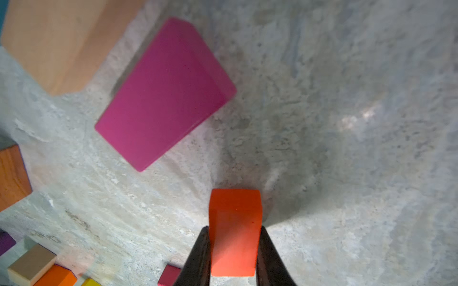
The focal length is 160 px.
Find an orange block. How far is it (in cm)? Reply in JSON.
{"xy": [236, 206], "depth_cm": 7.3}
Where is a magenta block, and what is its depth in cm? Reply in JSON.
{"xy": [177, 86], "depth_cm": 5.3}
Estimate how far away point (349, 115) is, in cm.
6.1
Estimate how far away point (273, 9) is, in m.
0.050
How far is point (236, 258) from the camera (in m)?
0.080
